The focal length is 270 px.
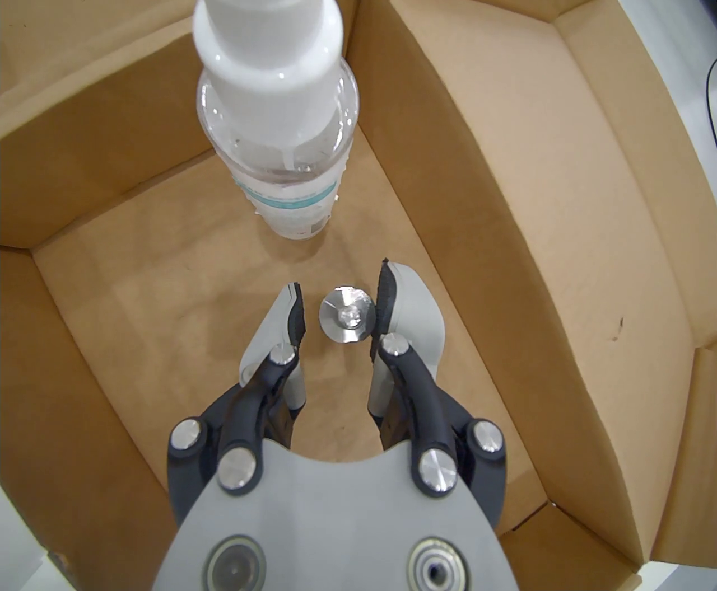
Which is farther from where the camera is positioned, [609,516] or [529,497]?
[529,497]

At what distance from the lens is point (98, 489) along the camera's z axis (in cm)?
11.0

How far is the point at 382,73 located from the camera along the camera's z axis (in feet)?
0.395

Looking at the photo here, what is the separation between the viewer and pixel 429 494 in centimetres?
5.2

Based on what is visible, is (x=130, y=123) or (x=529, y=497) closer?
(x=130, y=123)

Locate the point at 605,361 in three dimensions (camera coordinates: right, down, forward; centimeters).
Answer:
(11.7, 3.5, 11.2)

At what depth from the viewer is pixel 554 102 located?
144 millimetres

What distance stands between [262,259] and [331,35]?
0.405ft

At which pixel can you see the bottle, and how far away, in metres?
(278, 129), 0.055 metres

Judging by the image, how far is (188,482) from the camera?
0.060 meters

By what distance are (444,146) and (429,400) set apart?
4.02 inches

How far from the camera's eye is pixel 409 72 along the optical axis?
107mm

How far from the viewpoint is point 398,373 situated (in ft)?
0.269

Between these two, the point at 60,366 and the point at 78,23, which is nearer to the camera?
the point at 78,23

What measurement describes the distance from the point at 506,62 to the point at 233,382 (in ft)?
0.738

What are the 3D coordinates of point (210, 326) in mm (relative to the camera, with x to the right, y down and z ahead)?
(-78, 24, 151)

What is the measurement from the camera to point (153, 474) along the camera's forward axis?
14.3cm

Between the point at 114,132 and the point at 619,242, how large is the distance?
26.0 centimetres
